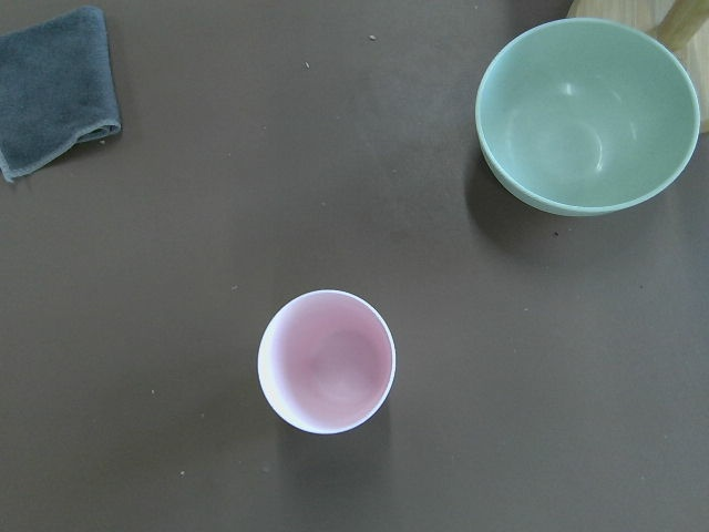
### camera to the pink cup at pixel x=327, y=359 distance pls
About 14 inches

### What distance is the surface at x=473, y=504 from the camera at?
About 13 inches

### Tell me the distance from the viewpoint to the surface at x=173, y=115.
About 16 inches

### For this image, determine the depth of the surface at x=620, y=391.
About 13 inches

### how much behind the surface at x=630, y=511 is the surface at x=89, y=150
About 4 inches

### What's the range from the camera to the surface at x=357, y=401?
About 14 inches

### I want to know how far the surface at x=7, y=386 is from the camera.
About 15 inches

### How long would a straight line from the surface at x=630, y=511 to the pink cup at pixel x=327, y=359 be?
About 8 inches

